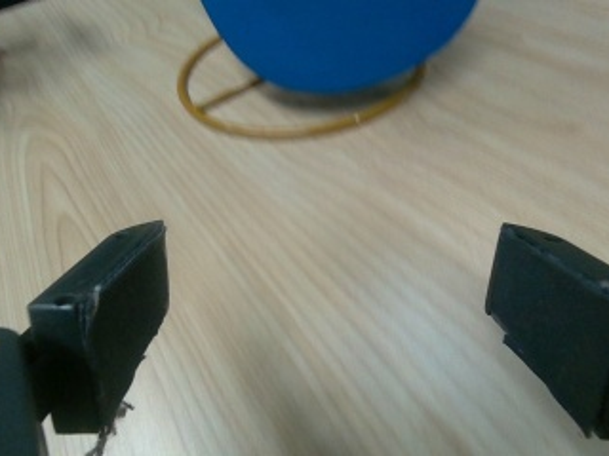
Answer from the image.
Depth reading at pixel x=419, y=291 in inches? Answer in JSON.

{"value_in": 6.0}

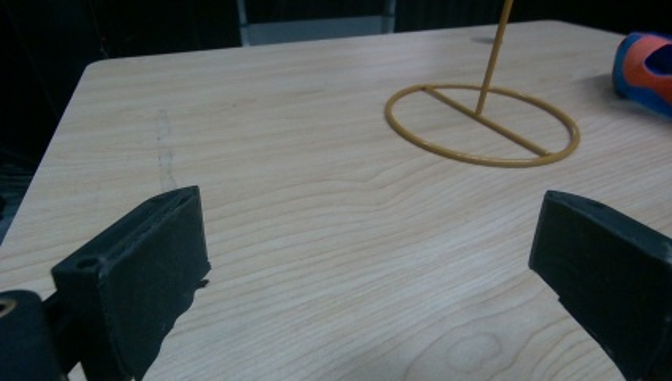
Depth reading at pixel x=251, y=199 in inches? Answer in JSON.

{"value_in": 8.3}

